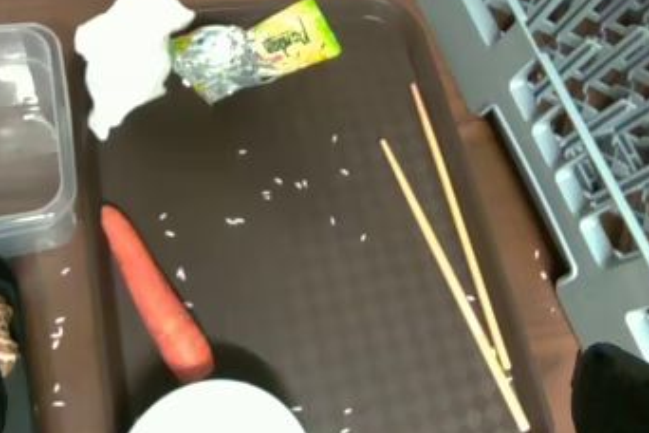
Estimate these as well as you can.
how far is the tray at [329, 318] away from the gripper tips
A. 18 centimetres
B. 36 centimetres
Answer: B. 36 centimetres
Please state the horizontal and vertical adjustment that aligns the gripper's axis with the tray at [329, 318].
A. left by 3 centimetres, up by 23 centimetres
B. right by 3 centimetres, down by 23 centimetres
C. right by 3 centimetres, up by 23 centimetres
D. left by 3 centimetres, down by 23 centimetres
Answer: B. right by 3 centimetres, down by 23 centimetres
